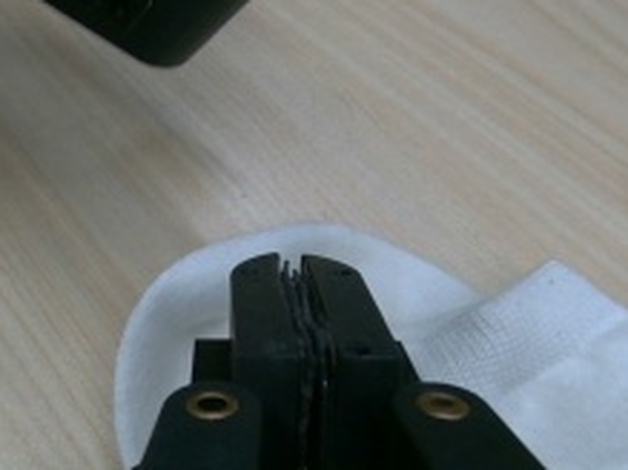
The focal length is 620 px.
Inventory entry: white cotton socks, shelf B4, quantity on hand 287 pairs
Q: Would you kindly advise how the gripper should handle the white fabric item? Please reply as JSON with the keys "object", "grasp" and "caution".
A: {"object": "white fabric item", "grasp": "pinch a fold of the cloth between the two jaws", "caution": "lift gently so the fabric does not snag or slip"}
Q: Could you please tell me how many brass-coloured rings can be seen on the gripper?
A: There are two brass-coloured rings on the gripper.
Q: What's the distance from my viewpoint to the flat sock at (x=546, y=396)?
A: 0.112 m
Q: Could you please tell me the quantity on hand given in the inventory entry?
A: 287 pairs
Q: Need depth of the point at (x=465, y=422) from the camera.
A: 0.068 m
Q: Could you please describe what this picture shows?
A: A black two-jawed gripper is held over a white fabric item, which looks like a sock, on a light wood-grain surface, with part of a dark object at the top left.
